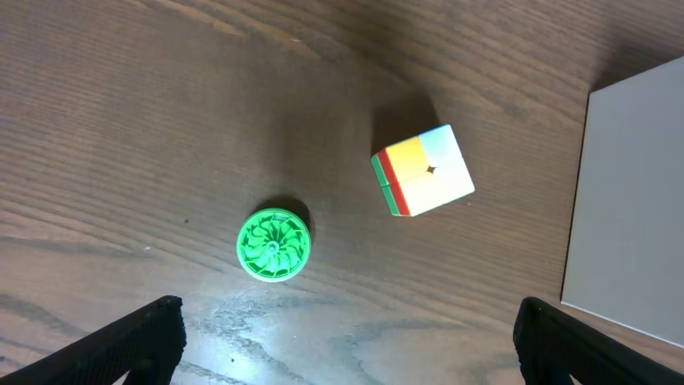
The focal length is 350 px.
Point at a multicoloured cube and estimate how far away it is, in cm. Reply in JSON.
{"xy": [419, 166], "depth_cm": 23.1}
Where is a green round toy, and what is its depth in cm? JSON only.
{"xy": [274, 239], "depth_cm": 24.1}
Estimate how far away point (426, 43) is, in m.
0.289
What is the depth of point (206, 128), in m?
0.265
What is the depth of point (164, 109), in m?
0.261
